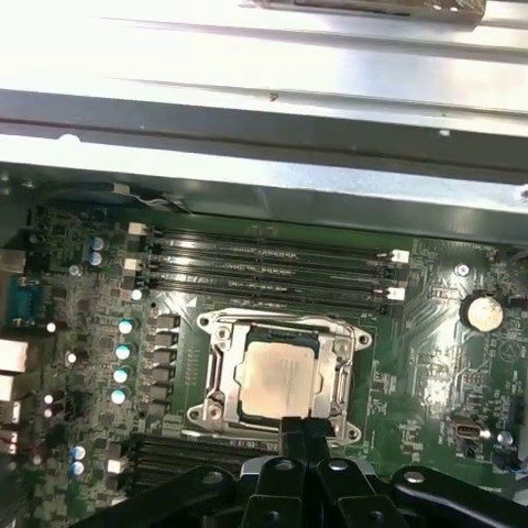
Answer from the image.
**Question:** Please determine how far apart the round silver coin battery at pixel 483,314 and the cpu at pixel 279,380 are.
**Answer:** 12.3 cm

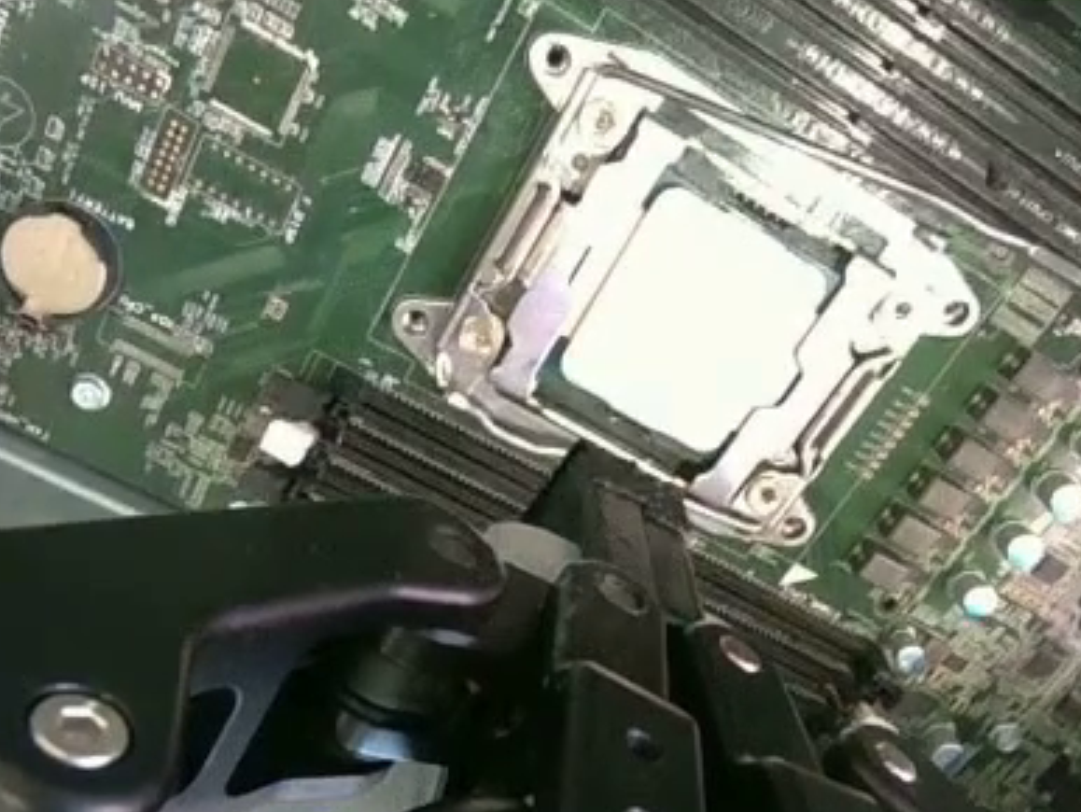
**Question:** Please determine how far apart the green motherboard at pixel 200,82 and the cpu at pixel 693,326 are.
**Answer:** 10.3 cm

